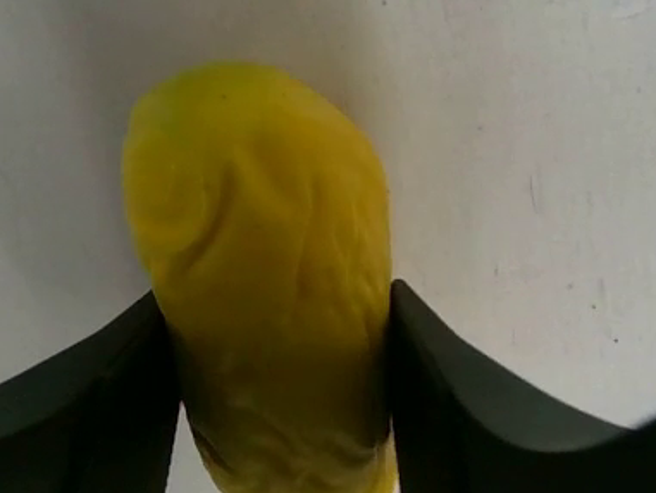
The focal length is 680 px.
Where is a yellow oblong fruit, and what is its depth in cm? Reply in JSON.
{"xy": [257, 199], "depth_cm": 10.7}
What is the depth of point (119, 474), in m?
0.095
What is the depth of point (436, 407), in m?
0.088
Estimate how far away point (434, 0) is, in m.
0.125
